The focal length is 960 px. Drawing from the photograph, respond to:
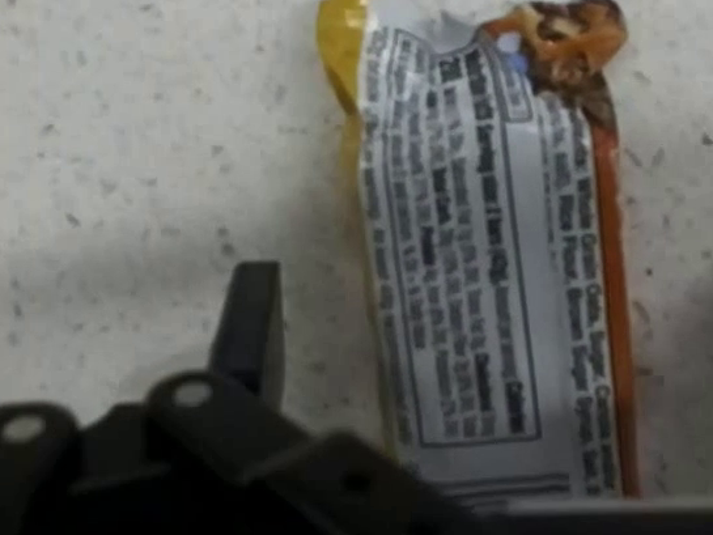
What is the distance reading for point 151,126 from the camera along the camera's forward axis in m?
0.17

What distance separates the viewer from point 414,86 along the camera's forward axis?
0.507 feet

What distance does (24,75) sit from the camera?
0.17 m

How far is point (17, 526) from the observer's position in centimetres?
9.5

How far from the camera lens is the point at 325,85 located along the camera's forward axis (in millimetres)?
168

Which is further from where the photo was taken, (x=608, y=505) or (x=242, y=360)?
(x=242, y=360)

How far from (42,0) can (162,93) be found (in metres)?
0.03

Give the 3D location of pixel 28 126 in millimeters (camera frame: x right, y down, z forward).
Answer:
(-60, -26, 173)

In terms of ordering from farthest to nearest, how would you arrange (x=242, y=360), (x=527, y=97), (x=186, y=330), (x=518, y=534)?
(x=186, y=330) → (x=527, y=97) → (x=242, y=360) → (x=518, y=534)

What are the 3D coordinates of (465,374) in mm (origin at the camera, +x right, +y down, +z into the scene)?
(18, 18, 161)

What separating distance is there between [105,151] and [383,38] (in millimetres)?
56

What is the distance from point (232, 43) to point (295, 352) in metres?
0.06

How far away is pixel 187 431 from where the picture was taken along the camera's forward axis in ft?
0.36

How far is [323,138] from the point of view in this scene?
0.17 metres

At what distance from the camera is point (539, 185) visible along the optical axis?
0.15 m

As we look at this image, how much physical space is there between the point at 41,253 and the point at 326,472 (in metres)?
0.10

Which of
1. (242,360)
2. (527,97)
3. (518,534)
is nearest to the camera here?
(518,534)

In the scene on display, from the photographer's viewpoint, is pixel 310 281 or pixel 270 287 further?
pixel 310 281

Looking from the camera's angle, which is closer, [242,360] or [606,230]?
[242,360]

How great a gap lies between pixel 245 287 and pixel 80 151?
0.162ft

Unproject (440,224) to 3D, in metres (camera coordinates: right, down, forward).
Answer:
(0.014, -0.007, 0.156)

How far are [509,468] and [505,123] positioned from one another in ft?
0.19

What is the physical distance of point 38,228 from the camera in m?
0.18
